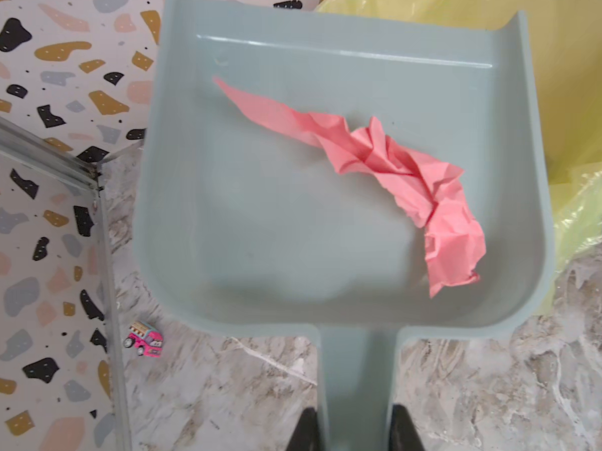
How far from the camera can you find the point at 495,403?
1.142ft

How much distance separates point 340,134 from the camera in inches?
4.73

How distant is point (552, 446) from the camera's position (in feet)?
1.043

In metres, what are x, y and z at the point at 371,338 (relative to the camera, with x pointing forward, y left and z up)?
(0.084, -0.018, -0.027)

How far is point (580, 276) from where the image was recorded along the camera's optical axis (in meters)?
0.351

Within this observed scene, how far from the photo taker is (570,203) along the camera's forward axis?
160 mm

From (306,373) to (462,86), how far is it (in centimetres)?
38.8

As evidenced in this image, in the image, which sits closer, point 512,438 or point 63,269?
point 512,438

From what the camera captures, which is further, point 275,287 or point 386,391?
point 275,287

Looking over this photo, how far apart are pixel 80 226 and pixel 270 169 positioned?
25.76 inches

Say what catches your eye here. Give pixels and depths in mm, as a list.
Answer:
- crumpled pink paper scrap (395, 170): 119 mm
- dustpan (281, 233): 121 mm

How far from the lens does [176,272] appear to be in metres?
0.107

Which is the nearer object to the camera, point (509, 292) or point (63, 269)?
point (509, 292)

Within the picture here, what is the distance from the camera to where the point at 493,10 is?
23.9cm

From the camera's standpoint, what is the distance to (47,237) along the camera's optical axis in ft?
1.960

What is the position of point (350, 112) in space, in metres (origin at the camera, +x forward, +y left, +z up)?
(0.129, -0.020, 0.040)

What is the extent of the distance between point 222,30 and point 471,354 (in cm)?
39.2

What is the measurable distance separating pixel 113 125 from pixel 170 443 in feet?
1.582
